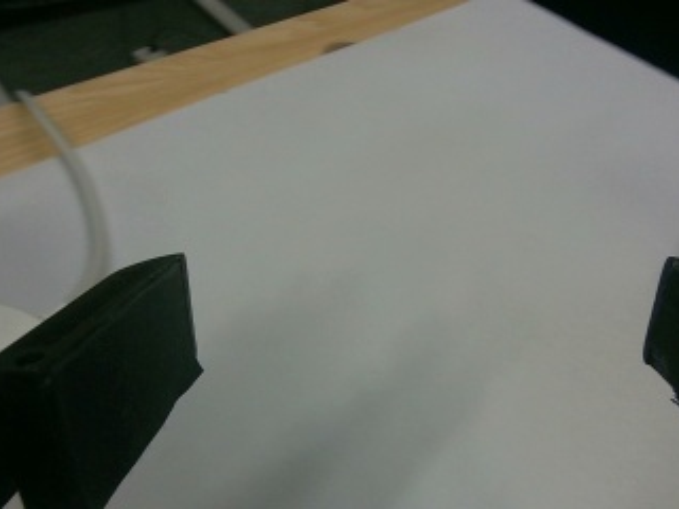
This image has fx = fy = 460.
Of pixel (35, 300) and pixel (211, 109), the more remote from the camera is pixel (211, 109).
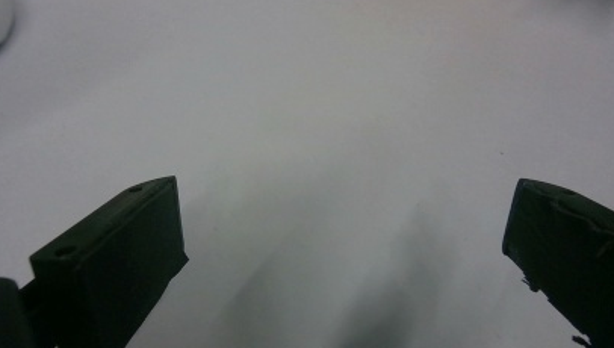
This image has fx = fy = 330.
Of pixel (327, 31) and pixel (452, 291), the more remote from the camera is pixel (327, 31).
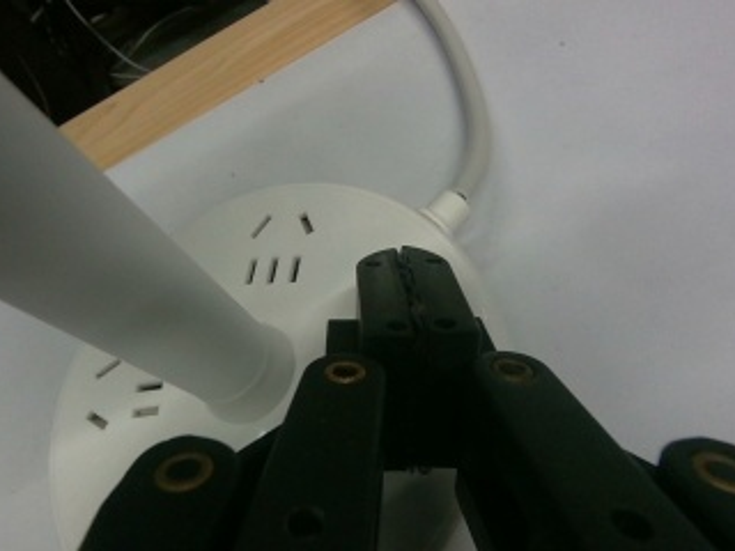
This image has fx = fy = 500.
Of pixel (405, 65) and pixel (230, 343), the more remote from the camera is pixel (405, 65).
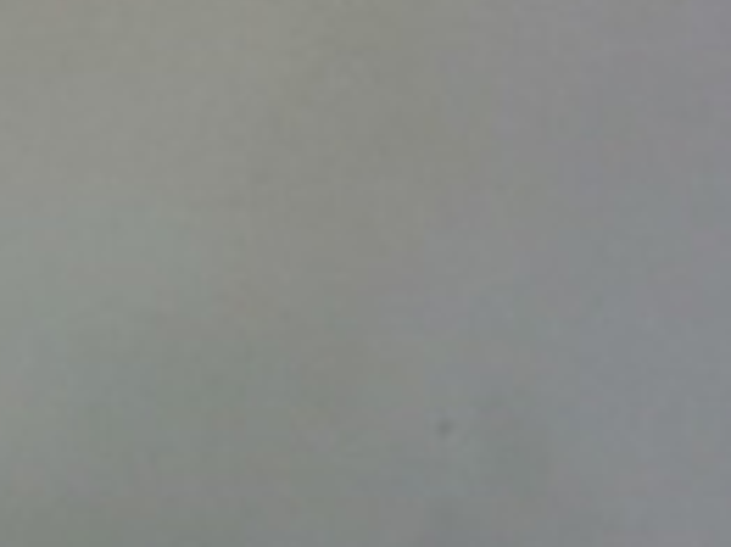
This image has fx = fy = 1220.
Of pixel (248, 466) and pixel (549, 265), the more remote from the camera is pixel (549, 265).
